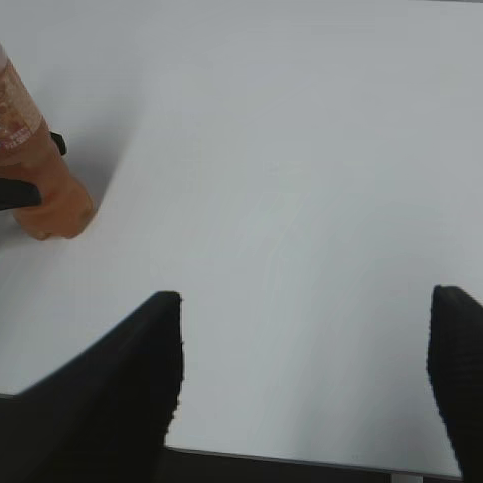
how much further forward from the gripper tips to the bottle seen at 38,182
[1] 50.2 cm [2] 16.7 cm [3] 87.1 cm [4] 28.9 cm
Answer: 4
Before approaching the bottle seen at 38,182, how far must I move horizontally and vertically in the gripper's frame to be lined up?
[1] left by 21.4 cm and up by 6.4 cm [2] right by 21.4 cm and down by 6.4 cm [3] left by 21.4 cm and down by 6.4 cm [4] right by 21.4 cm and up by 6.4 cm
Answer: 3
